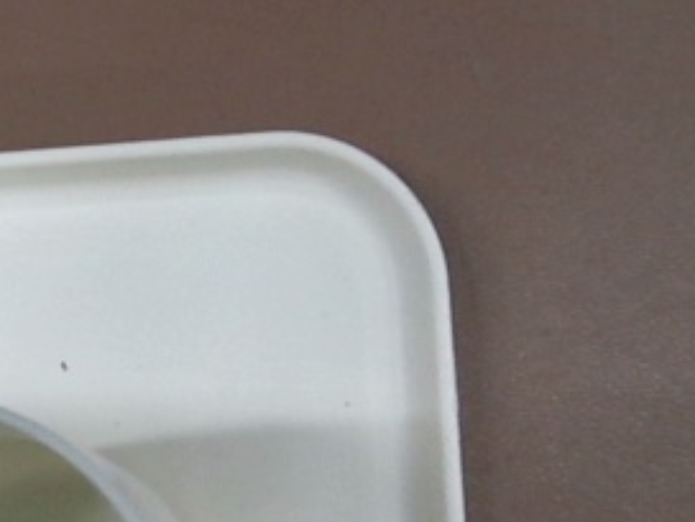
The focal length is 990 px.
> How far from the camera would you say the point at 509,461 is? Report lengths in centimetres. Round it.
The depth of the point at 509,461 is 21 centimetres.
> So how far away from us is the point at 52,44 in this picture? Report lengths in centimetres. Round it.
Along the camera's viewing axis, the point at 52,44 is 22 centimetres out.
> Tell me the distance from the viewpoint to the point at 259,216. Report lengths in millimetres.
The camera sees the point at 259,216 at a depth of 210 millimetres.
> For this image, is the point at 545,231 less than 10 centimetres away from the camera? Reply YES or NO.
NO
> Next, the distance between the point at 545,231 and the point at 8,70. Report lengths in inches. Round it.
The actual distance between the point at 545,231 and the point at 8,70 is close to 5 inches.
